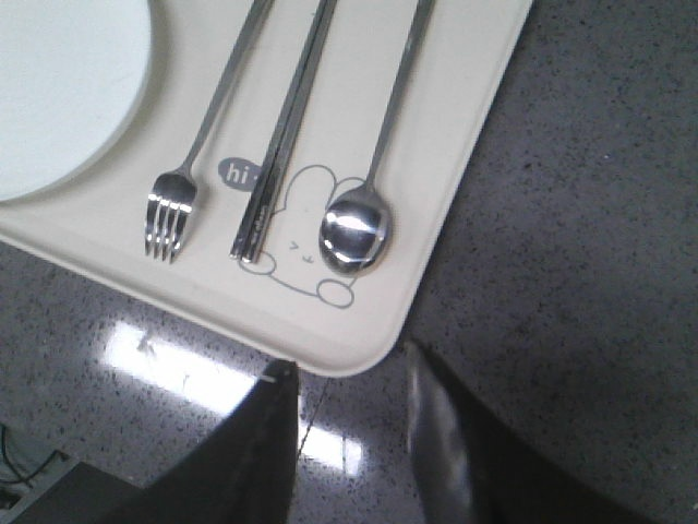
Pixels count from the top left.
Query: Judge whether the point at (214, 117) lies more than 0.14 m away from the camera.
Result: Yes.
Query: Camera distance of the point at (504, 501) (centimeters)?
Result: Maybe 6.4 cm.
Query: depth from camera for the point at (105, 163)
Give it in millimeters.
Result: Close to 307 mm.
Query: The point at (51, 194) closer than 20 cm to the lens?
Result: No.
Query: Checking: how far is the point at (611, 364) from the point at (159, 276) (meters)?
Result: Best guess: 0.239 m.
